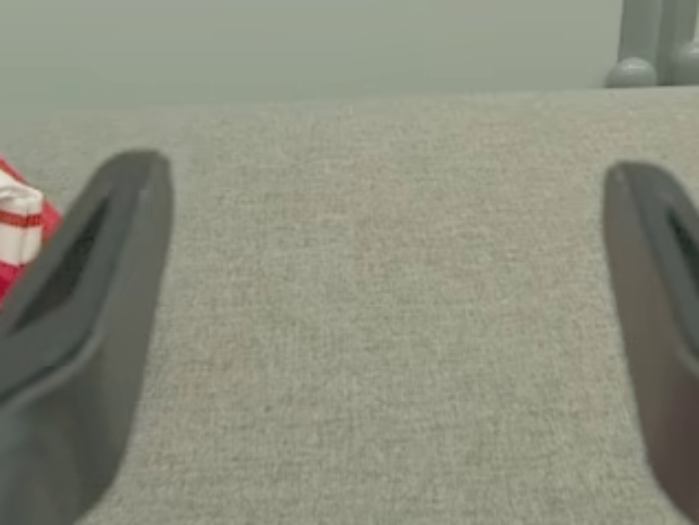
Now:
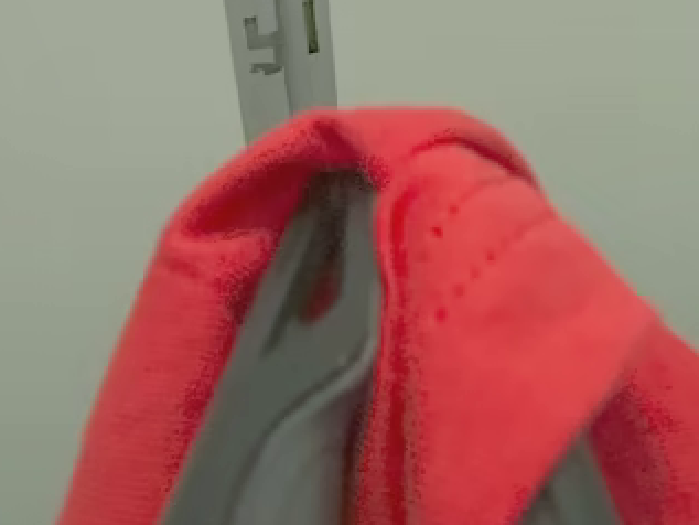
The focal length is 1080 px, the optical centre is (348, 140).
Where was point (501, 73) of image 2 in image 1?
out of view
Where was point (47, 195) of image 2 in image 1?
out of view
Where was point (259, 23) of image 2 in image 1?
out of view
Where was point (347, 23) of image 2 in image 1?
out of view
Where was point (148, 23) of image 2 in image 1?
out of view
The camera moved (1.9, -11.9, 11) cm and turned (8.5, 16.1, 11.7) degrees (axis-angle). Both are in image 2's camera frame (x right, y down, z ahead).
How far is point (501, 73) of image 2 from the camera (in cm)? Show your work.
In image 1: out of view, so can't triangulate
Estimated depth ~ 72.5 cm
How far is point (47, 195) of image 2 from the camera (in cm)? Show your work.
In image 1: out of view, so can't triangulate
Estimated depth ~ 61.0 cm
